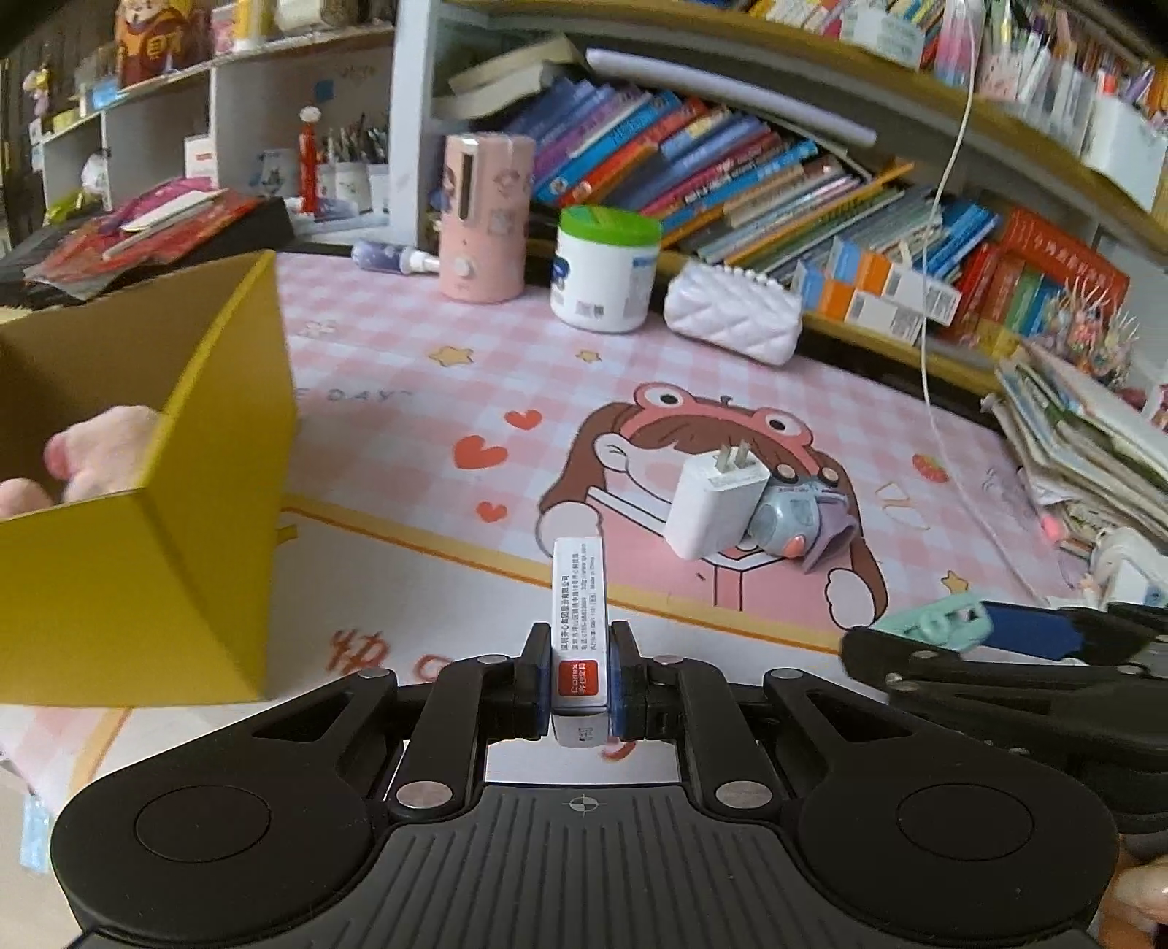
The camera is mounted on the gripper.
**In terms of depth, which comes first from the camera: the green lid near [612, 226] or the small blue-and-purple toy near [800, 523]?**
the small blue-and-purple toy

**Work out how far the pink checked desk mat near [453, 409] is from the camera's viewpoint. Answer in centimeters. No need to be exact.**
36cm

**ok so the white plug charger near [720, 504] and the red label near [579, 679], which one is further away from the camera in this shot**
the white plug charger

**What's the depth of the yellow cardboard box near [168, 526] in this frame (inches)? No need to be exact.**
5in

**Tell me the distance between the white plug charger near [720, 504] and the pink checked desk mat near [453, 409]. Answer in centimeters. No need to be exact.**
19cm

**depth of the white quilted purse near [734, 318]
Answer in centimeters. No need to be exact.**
45cm

